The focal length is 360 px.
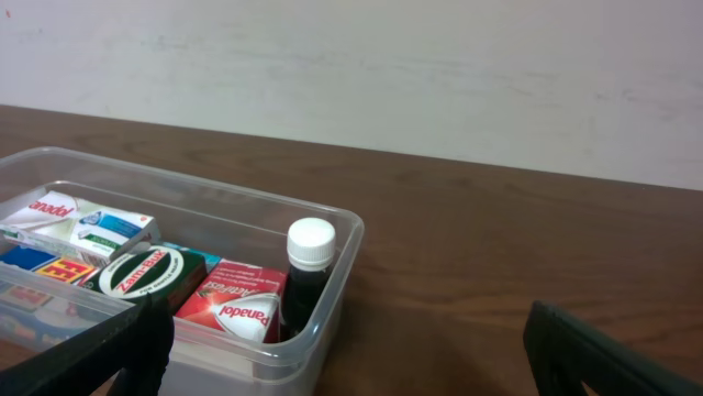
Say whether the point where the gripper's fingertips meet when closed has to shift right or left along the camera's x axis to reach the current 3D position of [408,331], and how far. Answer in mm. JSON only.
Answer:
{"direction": "right", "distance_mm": 51}

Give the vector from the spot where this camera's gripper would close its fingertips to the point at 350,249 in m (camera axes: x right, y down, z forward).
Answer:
(0.002, 0.000, 0.142)

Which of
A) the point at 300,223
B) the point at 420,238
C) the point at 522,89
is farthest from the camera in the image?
the point at 522,89

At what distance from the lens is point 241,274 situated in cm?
28.6

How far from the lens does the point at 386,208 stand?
45.8 cm

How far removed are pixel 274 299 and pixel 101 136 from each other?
0.505 metres

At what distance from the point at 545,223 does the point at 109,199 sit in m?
0.489

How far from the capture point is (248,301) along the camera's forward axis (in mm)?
260

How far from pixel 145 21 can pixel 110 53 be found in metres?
0.094

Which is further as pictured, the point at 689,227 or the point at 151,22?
the point at 151,22

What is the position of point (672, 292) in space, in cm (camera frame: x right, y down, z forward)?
(33.2, 9.7, 36.1)

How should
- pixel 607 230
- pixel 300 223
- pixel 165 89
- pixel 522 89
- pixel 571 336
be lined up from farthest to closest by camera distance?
pixel 165 89 > pixel 522 89 > pixel 607 230 > pixel 300 223 > pixel 571 336

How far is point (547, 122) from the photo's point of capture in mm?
539

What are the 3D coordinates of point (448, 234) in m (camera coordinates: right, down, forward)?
(0.118, 0.045, 0.420)

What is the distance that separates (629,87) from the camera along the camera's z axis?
19.69 inches

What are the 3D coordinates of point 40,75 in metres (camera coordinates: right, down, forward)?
(-0.552, -0.217, 0.632)

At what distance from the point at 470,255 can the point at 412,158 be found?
0.240 meters

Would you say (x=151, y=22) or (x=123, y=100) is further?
(x=123, y=100)

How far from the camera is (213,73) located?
57.6cm

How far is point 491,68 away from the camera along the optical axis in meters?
0.511

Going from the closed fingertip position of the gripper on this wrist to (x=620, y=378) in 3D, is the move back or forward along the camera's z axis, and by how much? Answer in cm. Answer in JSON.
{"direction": "back", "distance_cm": 3.1}

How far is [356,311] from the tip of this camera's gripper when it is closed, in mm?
229

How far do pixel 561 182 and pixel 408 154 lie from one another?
245 mm

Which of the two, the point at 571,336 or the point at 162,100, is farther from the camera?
the point at 162,100

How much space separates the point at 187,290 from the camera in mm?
263

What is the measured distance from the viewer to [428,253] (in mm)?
388

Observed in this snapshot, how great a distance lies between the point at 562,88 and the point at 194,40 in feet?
1.837
